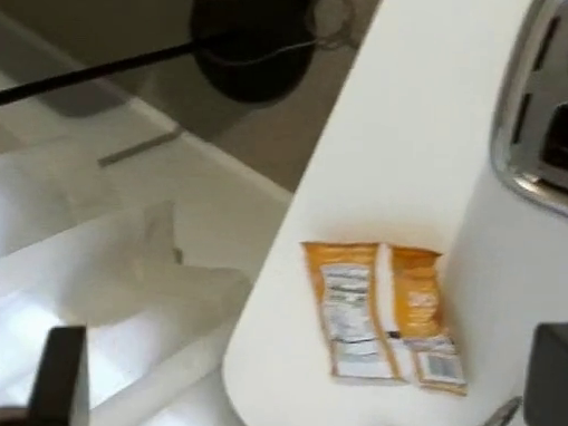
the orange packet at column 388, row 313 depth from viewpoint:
76.0 cm
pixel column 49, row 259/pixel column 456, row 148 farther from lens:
pixel column 49, row 259
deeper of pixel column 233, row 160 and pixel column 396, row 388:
pixel column 233, row 160
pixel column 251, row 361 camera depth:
90.5 cm
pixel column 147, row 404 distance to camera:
89.0 cm
